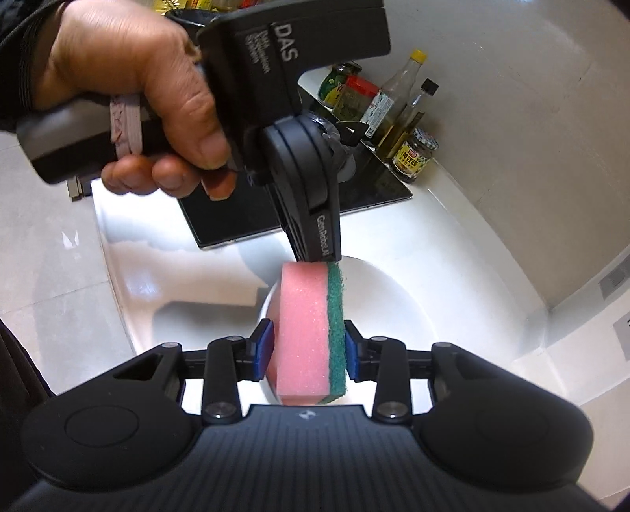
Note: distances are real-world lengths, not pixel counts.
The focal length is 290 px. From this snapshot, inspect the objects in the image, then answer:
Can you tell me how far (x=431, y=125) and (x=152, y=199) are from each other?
1.762 ft

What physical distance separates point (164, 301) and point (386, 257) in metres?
0.32

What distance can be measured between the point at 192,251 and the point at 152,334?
10.5 cm

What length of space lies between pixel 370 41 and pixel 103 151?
139mm

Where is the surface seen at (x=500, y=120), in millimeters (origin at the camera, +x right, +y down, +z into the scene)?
(346, -263, 426)

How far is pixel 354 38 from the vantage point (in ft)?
0.34

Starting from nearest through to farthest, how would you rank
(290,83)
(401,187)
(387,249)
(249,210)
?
(290,83) < (249,210) < (387,249) < (401,187)

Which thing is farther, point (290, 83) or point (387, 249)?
point (387, 249)

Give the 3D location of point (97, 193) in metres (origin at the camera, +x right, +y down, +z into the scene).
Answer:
(-0.269, -0.084, 0.286)

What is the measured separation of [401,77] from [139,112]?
550 millimetres

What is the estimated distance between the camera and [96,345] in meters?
0.85

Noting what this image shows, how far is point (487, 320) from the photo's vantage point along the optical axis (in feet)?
1.50

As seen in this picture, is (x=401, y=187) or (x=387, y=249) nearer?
(x=387, y=249)

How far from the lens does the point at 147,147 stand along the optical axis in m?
0.12

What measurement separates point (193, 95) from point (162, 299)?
21.3 centimetres

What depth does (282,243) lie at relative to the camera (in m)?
0.37

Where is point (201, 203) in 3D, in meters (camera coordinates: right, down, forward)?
(-0.141, -0.071, 0.344)

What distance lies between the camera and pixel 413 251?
0.48 meters

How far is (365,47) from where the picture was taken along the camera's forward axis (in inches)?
4.26

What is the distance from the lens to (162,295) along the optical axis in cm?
26.2

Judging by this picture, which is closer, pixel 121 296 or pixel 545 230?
pixel 121 296

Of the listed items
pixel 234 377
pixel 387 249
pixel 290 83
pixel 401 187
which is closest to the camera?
pixel 234 377

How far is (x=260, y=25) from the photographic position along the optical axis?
0.09 metres
